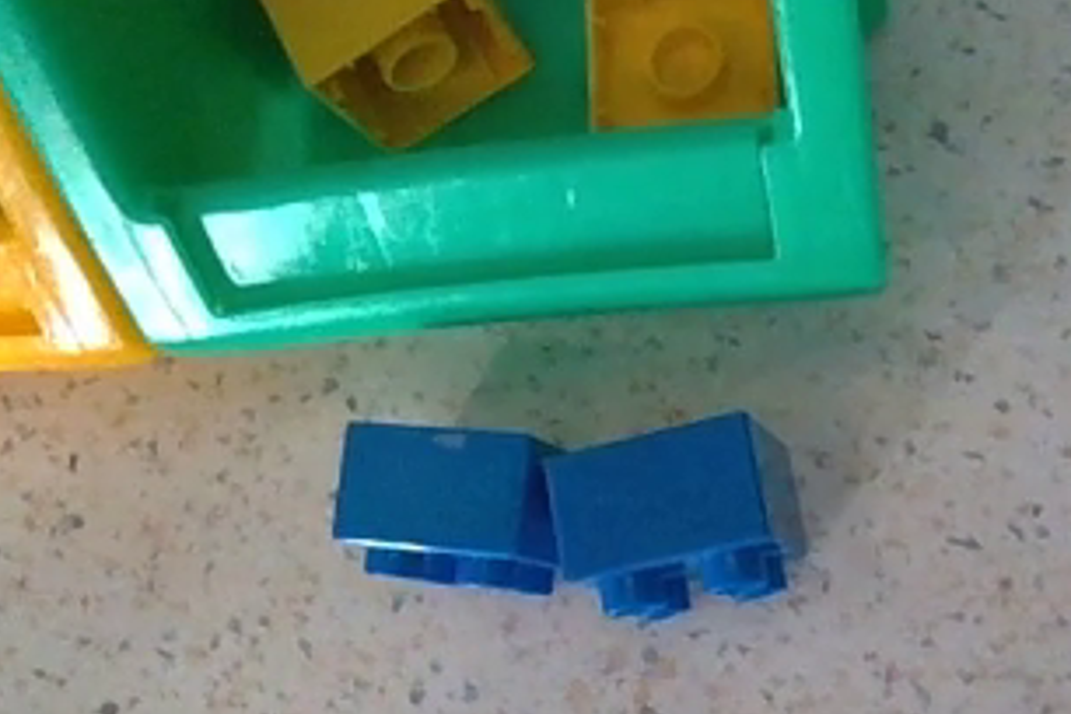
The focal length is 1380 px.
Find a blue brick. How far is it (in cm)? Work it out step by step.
Location: (442, 502)
Opposite edges: (340, 492), (548, 516)
Apparent size = √((548 − 340)² + (516 − 492)²) = 209 px
Real size ≈ 3.3 cm
Depth = focal length × real size ÷ apparent size = 1380 × 3.3 ÷ 209 = 21.8 cm
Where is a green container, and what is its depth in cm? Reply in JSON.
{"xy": [250, 222], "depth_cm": 20.6}
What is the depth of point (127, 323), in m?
0.220
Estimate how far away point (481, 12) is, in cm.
22.7
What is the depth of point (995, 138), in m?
0.225
